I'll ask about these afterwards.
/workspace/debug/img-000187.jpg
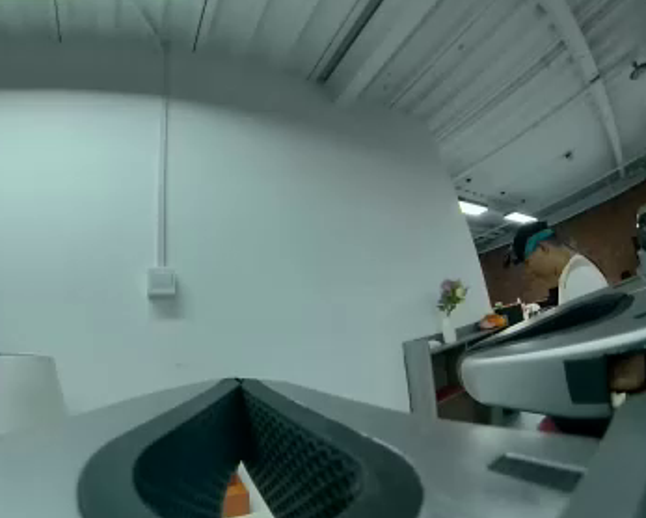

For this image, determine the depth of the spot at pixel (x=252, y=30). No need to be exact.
approx. 1.3 m
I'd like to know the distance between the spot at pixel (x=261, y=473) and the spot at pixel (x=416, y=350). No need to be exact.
approx. 1.3 m
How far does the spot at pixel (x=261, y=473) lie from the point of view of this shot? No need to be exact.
approx. 0.1 m
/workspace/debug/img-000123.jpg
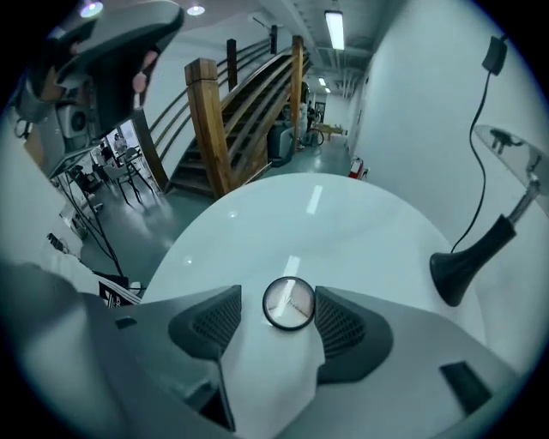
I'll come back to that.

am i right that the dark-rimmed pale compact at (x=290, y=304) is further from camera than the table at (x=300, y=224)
no
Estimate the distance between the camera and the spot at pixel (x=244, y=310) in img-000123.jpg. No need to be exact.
approx. 0.1 m
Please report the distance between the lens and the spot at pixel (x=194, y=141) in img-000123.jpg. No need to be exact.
approx. 1.6 m
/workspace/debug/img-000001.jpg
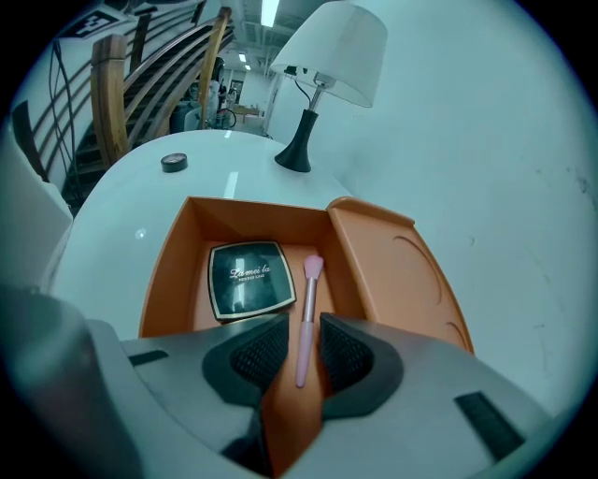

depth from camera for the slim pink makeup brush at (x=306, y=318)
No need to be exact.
approx. 0.1 m
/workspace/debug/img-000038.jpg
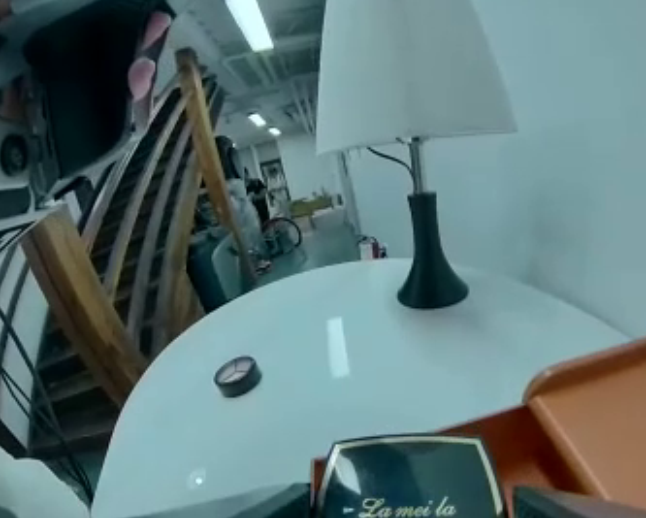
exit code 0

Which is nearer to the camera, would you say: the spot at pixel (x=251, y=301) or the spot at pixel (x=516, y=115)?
the spot at pixel (x=516, y=115)
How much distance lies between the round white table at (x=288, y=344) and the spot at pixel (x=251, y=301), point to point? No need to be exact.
approx. 0.2 m
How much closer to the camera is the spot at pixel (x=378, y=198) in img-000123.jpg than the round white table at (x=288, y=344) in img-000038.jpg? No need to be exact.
0.1 m
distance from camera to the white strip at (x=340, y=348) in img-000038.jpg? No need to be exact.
approx. 0.3 m
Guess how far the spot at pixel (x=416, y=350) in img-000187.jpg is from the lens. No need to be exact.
approx. 1.2 m
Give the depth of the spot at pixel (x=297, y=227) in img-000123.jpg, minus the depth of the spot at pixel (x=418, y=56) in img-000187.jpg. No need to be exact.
-1.5 m
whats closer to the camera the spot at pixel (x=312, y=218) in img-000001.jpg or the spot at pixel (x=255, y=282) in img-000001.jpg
the spot at pixel (x=255, y=282) in img-000001.jpg
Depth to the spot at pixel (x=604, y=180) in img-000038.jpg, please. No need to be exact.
approx. 0.2 m
